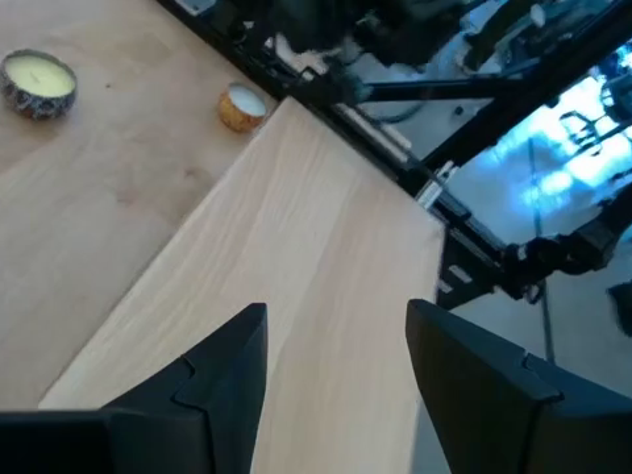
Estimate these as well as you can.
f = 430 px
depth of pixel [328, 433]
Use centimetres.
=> 23.9 cm.
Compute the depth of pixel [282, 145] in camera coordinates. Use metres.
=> 0.347 m.
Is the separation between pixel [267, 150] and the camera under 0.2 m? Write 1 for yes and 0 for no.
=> 0
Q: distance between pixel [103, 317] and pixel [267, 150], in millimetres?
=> 191 mm.
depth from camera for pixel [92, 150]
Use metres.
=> 0.408 m.
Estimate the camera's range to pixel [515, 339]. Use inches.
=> 90.8 in.
